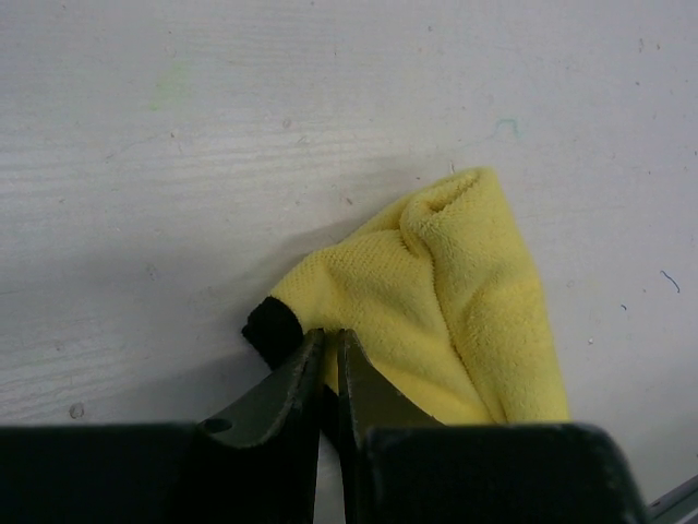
Depth-wise, the yellow towel at pixel x=453, y=306 exceeds pixel x=134, y=95 by 2.5 cm.
Depth-wise, pixel x=616, y=245 exceeds pixel x=15, y=147 by 11.0 cm.
Depth-wise, pixel x=123, y=46 exceeds pixel x=359, y=377 by 2.7 cm.
Seen from the camera, pixel x=441, y=296 lies at a depth of 15.2 cm.
The photo places pixel x=163, y=145 at a depth of 13.3 cm.
